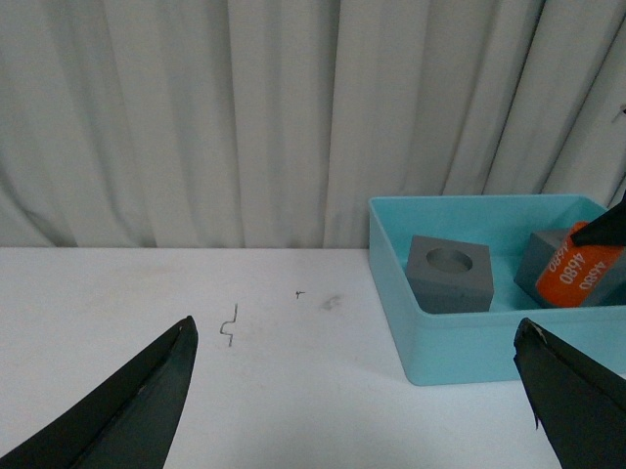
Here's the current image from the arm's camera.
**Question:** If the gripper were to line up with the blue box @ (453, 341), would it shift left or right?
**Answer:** Right.

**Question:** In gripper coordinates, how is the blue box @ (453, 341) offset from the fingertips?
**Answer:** Right by 11.9 centimeters, then down by 18.6 centimeters, then forward by 18.2 centimeters.

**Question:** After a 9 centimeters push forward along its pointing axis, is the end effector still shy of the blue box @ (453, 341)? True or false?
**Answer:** True.

